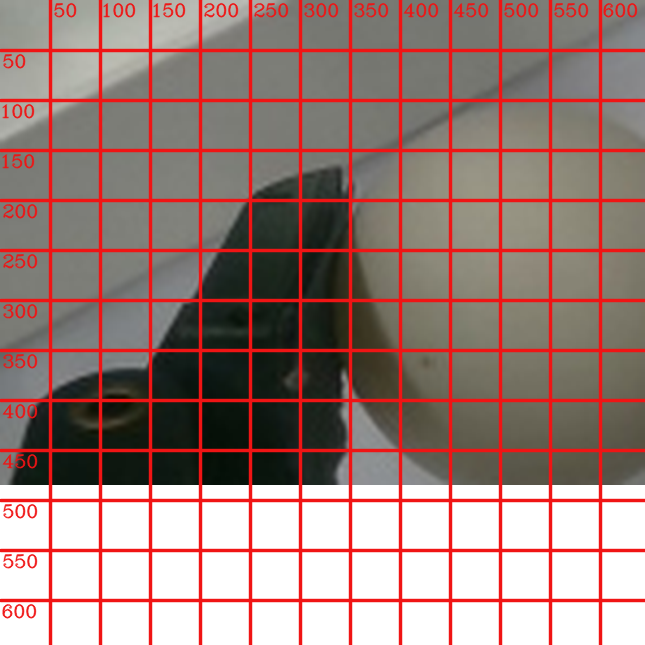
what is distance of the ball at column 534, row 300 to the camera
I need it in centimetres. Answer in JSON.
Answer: {"answer_cm": 8.1}
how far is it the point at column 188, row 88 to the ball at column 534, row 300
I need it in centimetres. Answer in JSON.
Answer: {"answer_cm": 13.5}
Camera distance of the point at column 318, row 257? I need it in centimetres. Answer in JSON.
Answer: {"answer_cm": 9.0}
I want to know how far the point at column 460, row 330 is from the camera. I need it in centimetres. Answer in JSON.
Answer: {"answer_cm": 8.3}
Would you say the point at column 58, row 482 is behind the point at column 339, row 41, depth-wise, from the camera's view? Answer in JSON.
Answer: {"answer": false}
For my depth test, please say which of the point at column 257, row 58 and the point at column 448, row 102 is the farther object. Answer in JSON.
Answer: {"answer": "point at column 448, row 102"}
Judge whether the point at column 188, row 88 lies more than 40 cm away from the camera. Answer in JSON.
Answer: {"answer": false}
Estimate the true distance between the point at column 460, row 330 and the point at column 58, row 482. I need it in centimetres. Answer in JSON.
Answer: {"answer_cm": 3.5}
